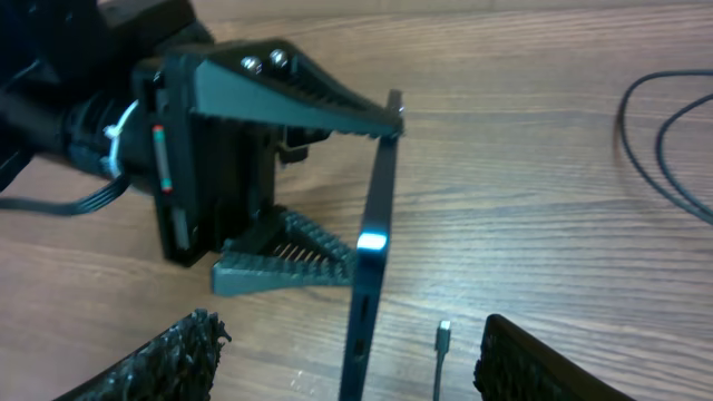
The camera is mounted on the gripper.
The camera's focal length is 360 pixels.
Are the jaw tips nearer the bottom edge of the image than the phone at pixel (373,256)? yes
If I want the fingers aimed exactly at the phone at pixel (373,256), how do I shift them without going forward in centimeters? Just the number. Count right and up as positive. (+0.5, +2.2)
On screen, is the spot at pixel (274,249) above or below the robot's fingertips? above
